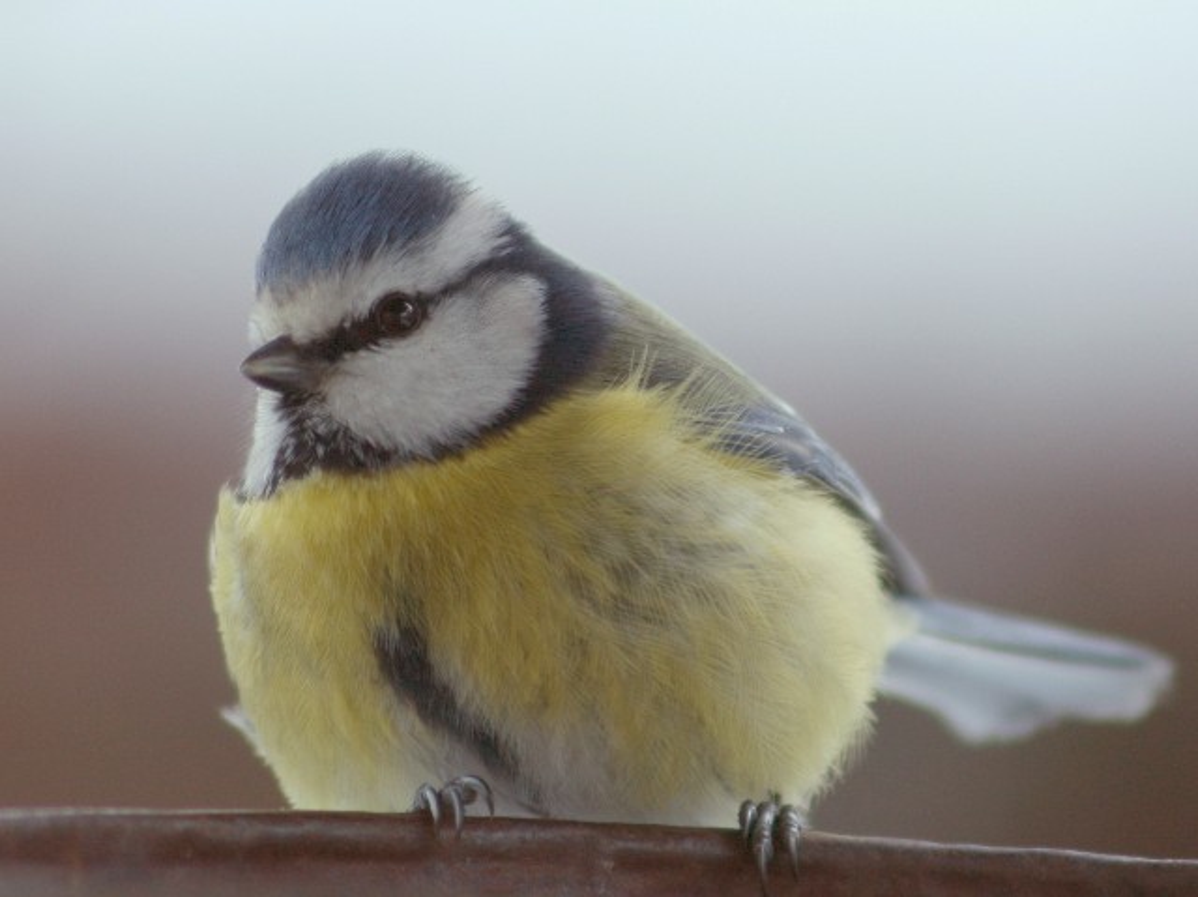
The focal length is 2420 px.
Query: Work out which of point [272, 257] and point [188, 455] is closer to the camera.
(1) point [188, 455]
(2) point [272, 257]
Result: 2
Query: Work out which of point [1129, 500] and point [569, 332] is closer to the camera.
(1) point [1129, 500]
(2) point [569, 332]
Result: 2
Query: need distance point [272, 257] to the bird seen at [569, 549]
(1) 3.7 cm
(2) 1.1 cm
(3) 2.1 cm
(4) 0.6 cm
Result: 1
